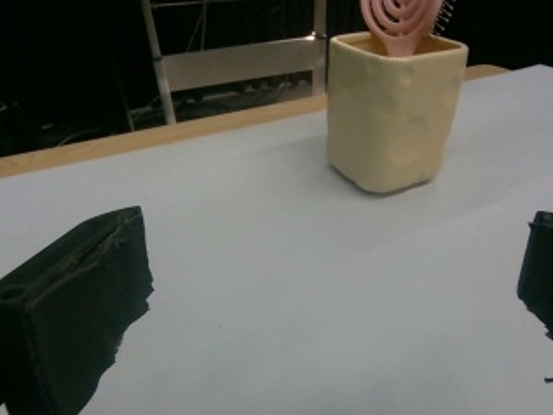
the cup located at (395,108) width - 98 mm
